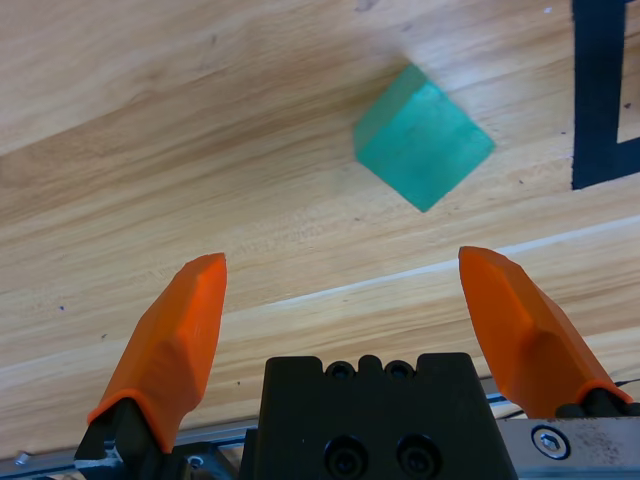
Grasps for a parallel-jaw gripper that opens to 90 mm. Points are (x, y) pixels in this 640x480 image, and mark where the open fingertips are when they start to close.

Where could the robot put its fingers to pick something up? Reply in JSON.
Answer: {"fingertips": [[365, 171], [469, 80]]}

